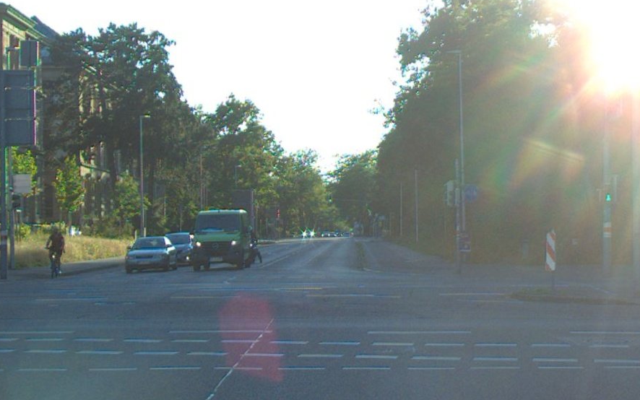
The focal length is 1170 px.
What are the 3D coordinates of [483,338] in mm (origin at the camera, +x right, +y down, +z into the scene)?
(2276, 1833, 16117)

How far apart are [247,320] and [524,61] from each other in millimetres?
30386

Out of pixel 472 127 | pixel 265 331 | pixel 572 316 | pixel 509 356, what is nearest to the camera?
pixel 509 356

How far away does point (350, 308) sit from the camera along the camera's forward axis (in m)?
21.9

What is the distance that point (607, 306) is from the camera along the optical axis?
71.5 ft

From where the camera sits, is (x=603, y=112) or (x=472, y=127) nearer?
(x=603, y=112)

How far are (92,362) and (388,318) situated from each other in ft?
23.8

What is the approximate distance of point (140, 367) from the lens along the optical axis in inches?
516

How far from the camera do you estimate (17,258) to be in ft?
168

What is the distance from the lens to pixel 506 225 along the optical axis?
47.4 meters

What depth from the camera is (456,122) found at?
173 feet

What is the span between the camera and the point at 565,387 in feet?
36.7

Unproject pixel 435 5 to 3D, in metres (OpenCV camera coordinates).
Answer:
(5.51, -8.85, 55.65)

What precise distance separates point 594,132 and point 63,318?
86.8 ft

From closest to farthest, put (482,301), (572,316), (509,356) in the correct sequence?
(509,356), (572,316), (482,301)

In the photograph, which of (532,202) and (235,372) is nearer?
(235,372)

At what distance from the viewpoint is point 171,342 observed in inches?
633

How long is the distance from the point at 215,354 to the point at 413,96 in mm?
39799

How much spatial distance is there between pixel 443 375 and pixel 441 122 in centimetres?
4147

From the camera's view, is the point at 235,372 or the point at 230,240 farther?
the point at 230,240

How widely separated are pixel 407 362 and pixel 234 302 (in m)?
10.7

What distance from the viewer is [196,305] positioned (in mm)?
22923

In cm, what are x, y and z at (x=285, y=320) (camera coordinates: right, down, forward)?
(-57, 193, 1965)
